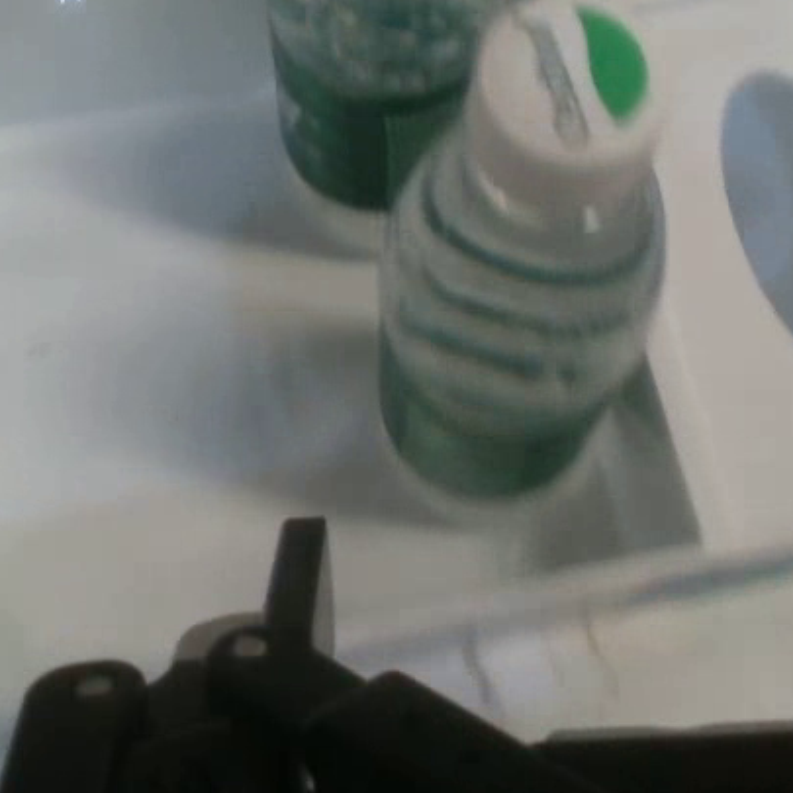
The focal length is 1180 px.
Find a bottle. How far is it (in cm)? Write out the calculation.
Position in the image: (521, 255)
Endpoints: (385, 231), (660, 277)
Size in pixels = √((660 - 385)² + (277 - 231)²) = 279 px
Physical size ≈ 5.9 cm
Depth = focal length · physical size / size in pixels = 1180 · 5.9 / 279 = 25.0 cm
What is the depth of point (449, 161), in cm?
23.5
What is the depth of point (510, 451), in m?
0.281
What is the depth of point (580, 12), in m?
0.221
